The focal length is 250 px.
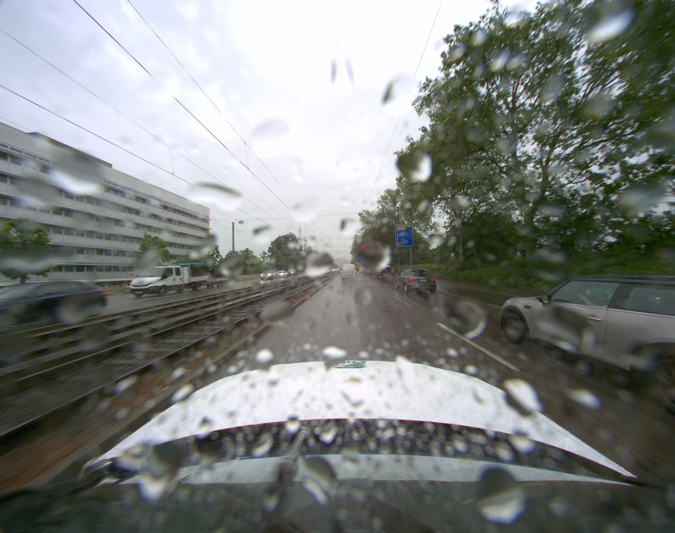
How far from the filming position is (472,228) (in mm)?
22773

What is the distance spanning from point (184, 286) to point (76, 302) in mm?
11399

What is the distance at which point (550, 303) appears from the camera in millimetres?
4221

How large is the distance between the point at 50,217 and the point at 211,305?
2258 inches

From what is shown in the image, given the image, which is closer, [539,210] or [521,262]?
[539,210]

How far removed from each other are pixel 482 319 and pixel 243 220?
31.6 meters

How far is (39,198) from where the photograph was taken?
4316 centimetres

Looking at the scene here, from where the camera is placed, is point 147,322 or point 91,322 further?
point 91,322

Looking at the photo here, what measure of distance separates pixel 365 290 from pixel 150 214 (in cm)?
7381

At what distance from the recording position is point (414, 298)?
537 inches

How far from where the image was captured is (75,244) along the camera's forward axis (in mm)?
48430

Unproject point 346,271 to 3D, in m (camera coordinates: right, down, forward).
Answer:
(0.41, 0.61, 25.56)

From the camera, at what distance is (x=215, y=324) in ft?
26.1

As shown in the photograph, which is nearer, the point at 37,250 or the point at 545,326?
the point at 545,326

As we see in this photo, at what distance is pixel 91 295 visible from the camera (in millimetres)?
9935

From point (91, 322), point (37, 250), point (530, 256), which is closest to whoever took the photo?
point (91, 322)

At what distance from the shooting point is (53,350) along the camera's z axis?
5.42 metres

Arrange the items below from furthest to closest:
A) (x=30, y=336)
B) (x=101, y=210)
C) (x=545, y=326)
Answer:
(x=101, y=210), (x=30, y=336), (x=545, y=326)

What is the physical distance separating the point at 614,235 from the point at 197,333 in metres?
18.0

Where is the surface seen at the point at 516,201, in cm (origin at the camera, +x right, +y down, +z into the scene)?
(1233, -447, 1786)

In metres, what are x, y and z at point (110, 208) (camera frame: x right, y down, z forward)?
(-50.95, -12.34, 55.52)

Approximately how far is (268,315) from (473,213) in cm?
2421

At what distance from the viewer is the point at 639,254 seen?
10.9m
